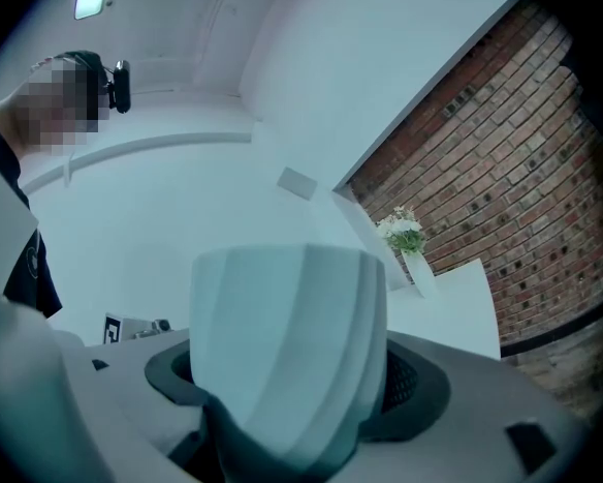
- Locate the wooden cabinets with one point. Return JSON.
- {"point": null}
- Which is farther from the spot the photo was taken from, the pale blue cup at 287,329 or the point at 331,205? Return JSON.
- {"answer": "point at 331,205"}
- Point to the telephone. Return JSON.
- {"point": null}
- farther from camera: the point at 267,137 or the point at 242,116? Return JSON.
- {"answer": "point at 242,116"}
